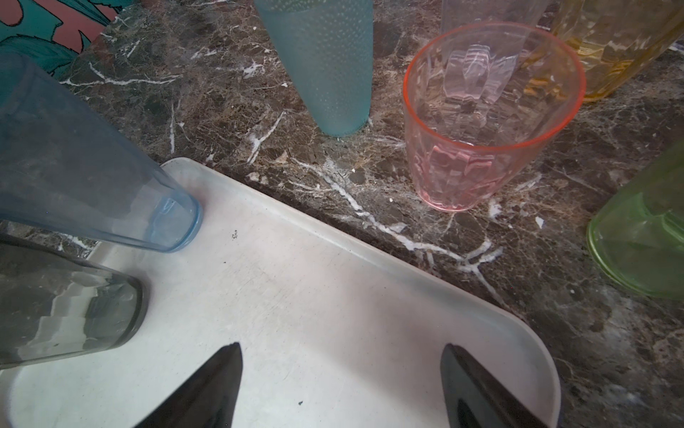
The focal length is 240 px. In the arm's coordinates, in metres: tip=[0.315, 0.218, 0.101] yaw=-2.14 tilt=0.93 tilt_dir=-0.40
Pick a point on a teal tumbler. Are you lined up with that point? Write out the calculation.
Teal tumbler: at (319, 31)
Where the gripper would land if lowered vertically: (362, 352)
Offset right in the image ≈ -0.006 m
Offset up in the image ≈ 0.169 m
Image right, in the arm's axes = (cos(yaw), sin(yaw)) = (cos(-2.14), sin(-2.14)) = (-0.539, -0.842)
Image up, in the arm's axes = (-sin(yaw), cos(yaw)) = (0.842, -0.539)
Move = offset right * image right + offset up * image up = -0.006 * (-0.539, -0.842) + 0.169 * (0.842, -0.539) = (0.146, -0.086) m
New position = tip + move = (0.315, 0.218) + (0.146, -0.086) = (0.461, 0.132) m
Length of the move = sqrt(0.146^2 + (-0.086)^2) = 0.169 m
Lined up (within 0.02 m)? 0.169 >= 0.02, so no
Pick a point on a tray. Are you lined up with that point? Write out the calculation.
Tray: at (343, 323)
Where the gripper would land if lowered vertically: (362, 352)
Offset right in the image ≈ -0.013 m
Offset up in the image ≈ 0.018 m
Image right, in the arm's axes = (cos(yaw), sin(yaw)) = (cos(-2.14), sin(-2.14)) = (-0.539, -0.842)
Image up, in the arm's axes = (-sin(yaw), cos(yaw)) = (0.842, -0.539)
Move = offset right * image right + offset up * image up = -0.013 * (-0.539, -0.842) + 0.018 * (0.842, -0.539) = (0.022, 0.001) m
New position = tip + move = (0.315, 0.218) + (0.022, 0.001) = (0.337, 0.219) m
Length of the move = sqrt(0.022^2 + 0.001^2) = 0.022 m
Lined up (within 0.02 m)? 0.022 >= 0.02, so no
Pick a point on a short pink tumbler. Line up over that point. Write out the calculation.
Short pink tumbler: at (495, 83)
Where the gripper would land if lowered vertically: (362, 352)
Offset right in the image ≈ 0.102 m
Offset up in the image ≈ 0.147 m
Image right, in the arm's axes = (cos(yaw), sin(yaw)) = (cos(-2.14), sin(-2.14)) = (-0.539, -0.842)
Image up, in the arm's axes = (-sin(yaw), cos(yaw)) = (0.842, -0.539)
Move = offset right * image right + offset up * image up = 0.102 * (-0.539, -0.842) + 0.147 * (0.842, -0.539) = (0.069, -0.165) m
New position = tip + move = (0.315, 0.218) + (0.069, -0.165) = (0.384, 0.053) m
Length of the move = sqrt(0.069^2 + (-0.165)^2) = 0.179 m
Lined up before moving (within 0.02 m)? 0.179 >= 0.02, so no
